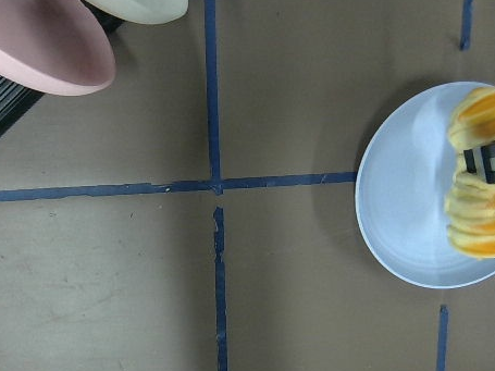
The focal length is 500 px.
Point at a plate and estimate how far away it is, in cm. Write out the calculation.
Location: (409, 162)
Endpoints: (406, 101), (464, 285)
Apparent span = sqrt((464 - 406)^2 + (285 - 101)^2) = 193 px
True span ≈ 19.7 cm
Depth = focal length * true span / apparent span = 500 * 19.7 / 193 = 51.0 cm
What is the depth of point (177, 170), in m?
0.48
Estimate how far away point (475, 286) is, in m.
0.54
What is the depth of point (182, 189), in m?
0.49
